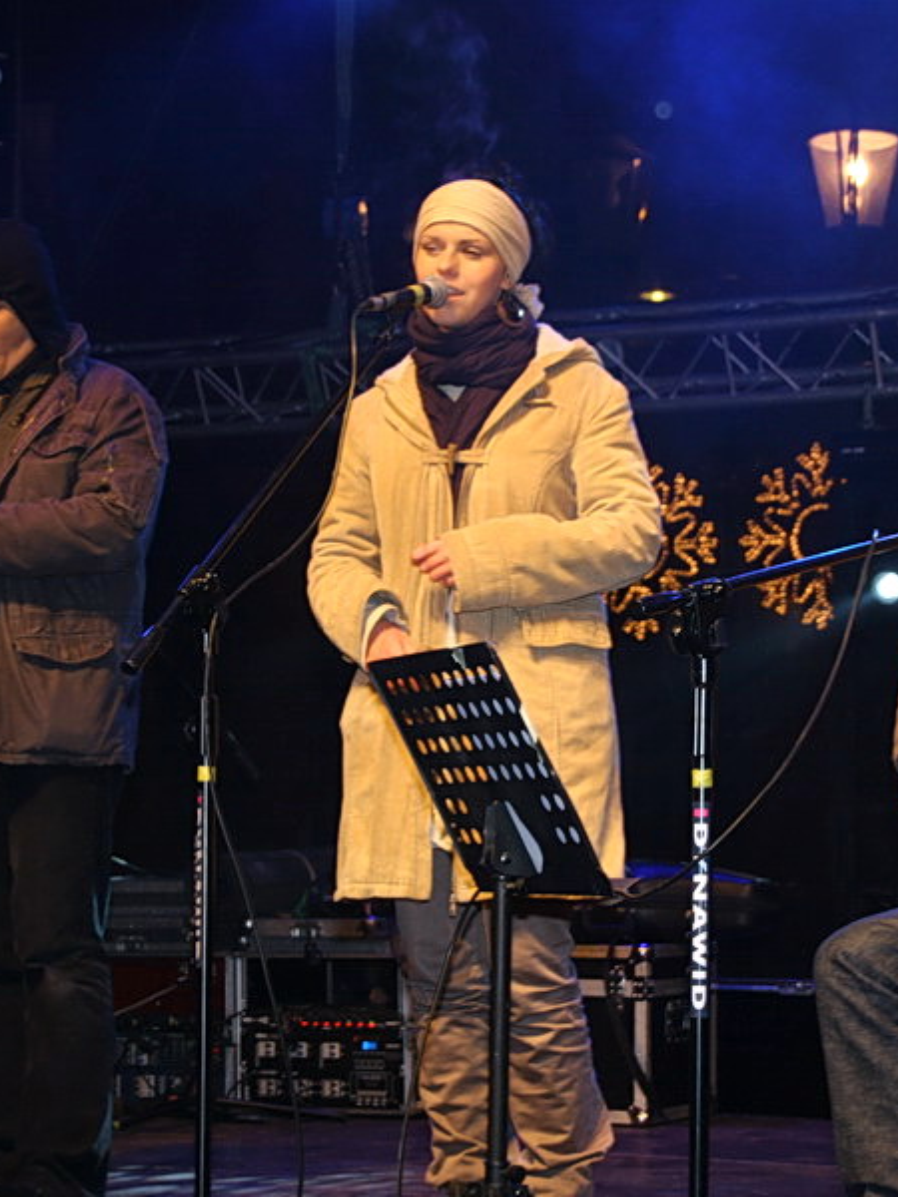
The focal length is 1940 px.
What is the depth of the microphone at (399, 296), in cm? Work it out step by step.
Edge pixels: (362, 301), (450, 293)
Real size across the line of sight ~ 16.3 cm
Size in pixels = sqrt((450 - 362)**2 + (301 - 293)**2) = 88 px
Distance from the camera = focal length * real size / size in pixels = 1940 * 16.3 / 88 = 359.3 cm
